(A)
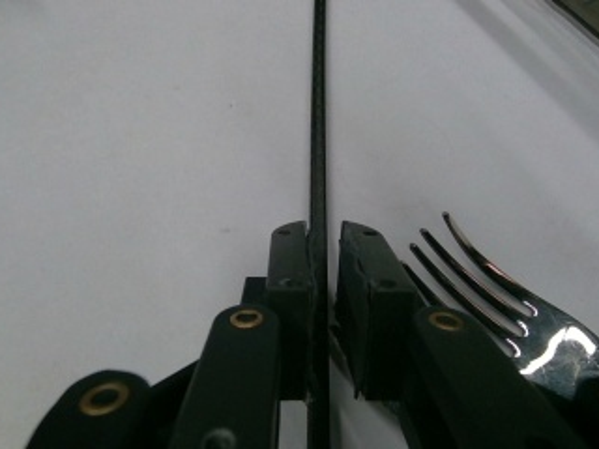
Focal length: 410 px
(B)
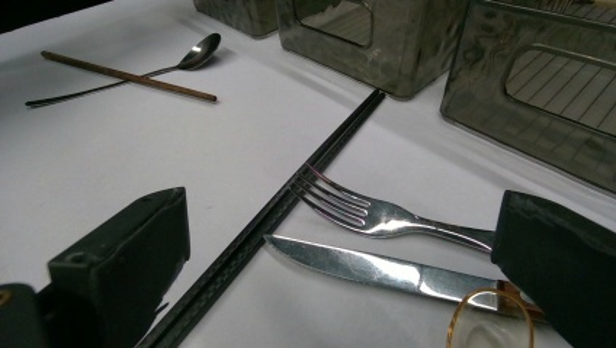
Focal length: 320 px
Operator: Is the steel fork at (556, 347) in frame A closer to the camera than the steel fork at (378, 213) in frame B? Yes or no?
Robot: Yes.
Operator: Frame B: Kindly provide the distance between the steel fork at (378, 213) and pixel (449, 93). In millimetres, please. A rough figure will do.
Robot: Approx. 96 millimeters.
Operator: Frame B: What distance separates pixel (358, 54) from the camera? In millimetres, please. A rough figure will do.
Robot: Approx. 236 millimeters.
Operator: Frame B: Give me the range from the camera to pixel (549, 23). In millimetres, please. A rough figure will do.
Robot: Approx. 142 millimeters.
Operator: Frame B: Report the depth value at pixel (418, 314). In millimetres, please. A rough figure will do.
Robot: Approx. 133 millimeters.
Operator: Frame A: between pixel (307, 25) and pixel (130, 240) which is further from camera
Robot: Pixel (307, 25).
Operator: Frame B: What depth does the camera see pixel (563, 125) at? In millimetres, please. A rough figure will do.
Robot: Approx. 160 millimeters.
